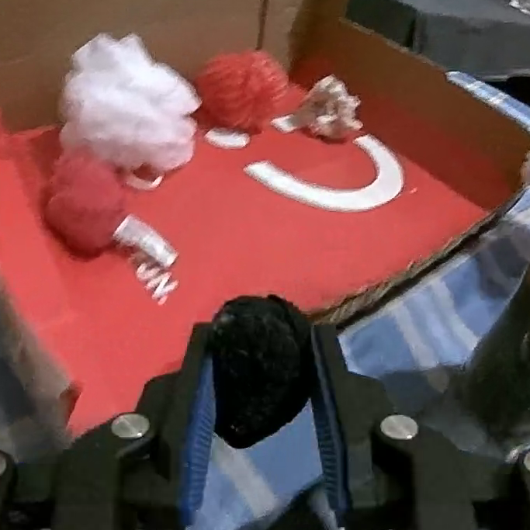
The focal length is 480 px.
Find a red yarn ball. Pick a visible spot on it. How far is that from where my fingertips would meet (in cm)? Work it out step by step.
Where the fingertips would meet: pixel (261, 342), depth ≈ 13.1 cm
Red yarn ball: pixel (242, 91), depth ≈ 35.3 cm
Ahead = object depth − fingertip depth = 35.3 − 13.1 = 22.2 cm
Right of the fingertips ≈ -1.5 cm
Down from the fingertips ≈ -13.2 cm
Straight-line distance = √(ahead² + right² + down²) = √(22.2² + (-1.5)² + (-13.2)²) = 25.9 cm
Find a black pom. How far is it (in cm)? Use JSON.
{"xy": [259, 346], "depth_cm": 10.8}
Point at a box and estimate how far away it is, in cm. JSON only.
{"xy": [194, 0], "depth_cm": 35.8}
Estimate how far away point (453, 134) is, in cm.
37.2
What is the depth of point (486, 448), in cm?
19.1
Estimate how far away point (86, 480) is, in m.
0.06
